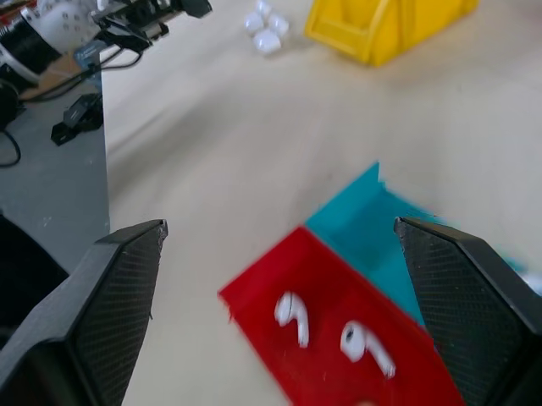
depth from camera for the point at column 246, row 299 ~8.9 inches
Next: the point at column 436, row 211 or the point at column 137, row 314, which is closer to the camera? the point at column 137, row 314
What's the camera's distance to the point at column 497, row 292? ~2.4 inches
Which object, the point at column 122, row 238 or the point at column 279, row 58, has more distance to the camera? the point at column 279, row 58
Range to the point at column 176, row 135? ~16.4 inches
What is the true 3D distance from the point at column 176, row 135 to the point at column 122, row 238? ~14.1 inches
